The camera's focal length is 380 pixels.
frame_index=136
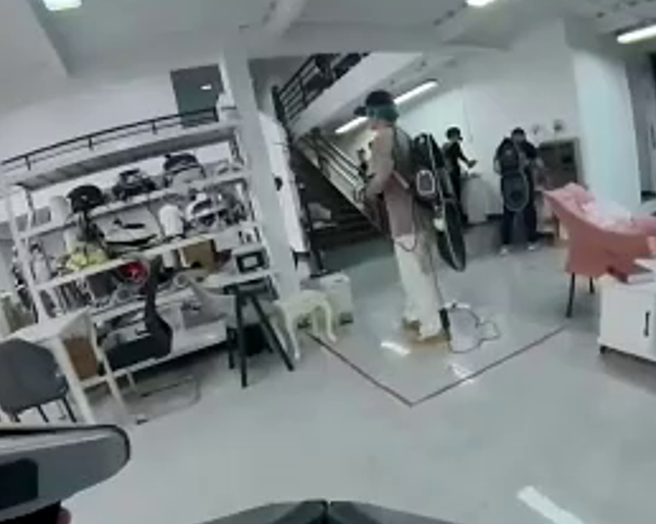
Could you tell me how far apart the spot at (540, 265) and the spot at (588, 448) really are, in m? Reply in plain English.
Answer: Around 2.97 m.
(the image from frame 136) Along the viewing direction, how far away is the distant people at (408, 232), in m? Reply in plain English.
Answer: The camera is 2.48 m from the distant people at (408, 232).
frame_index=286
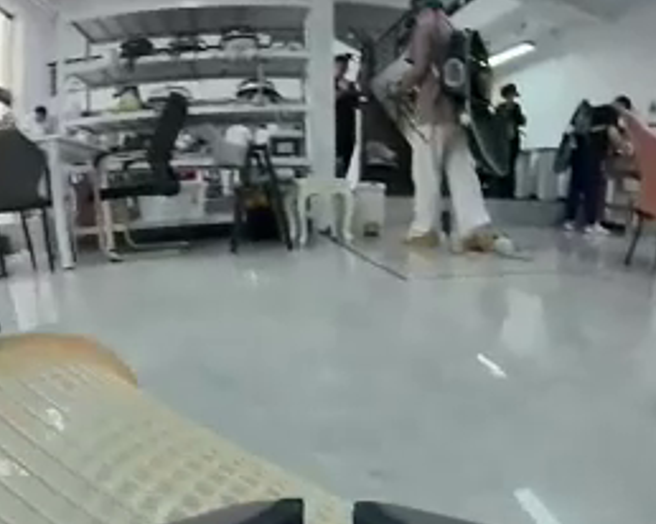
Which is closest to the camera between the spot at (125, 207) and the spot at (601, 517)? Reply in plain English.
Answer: The spot at (601, 517) sits closer.
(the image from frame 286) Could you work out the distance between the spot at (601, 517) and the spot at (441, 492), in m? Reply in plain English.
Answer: Approximately 0.19 m.
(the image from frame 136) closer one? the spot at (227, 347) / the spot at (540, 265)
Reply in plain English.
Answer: That's the spot at (227, 347).
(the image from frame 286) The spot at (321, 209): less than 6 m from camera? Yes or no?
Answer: Yes.
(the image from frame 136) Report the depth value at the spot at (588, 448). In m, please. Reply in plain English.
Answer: I'd say 1.17 m.
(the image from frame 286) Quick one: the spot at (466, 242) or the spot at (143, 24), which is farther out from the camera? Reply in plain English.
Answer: I'd go with the spot at (143, 24).
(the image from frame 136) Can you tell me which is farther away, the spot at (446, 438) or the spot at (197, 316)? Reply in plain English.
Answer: The spot at (197, 316) lies farther out.
